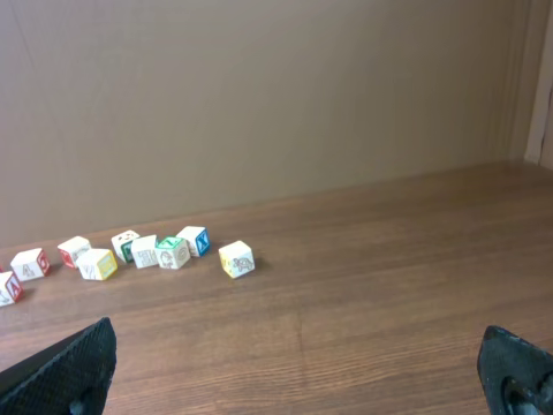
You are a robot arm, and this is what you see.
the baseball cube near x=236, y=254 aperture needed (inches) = 1.5
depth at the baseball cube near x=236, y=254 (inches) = 17.4
